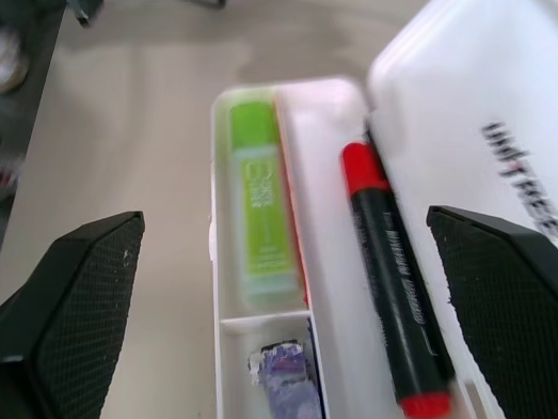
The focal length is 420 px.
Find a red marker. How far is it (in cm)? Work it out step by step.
Pixel: (395, 298)
Opposite edges: (369, 285), (420, 273)
Span in pixels = sqrt((420 - 369)^2 + (285 - 273)^2) = 52 px
Physical span: about 2.2 cm
Distance from the camera = focal length * physical span / span in pixels = 420 * 2.2 / 52 = 17.8 cm
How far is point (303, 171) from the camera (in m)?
0.225
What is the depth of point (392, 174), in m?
0.206
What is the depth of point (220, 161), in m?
0.225
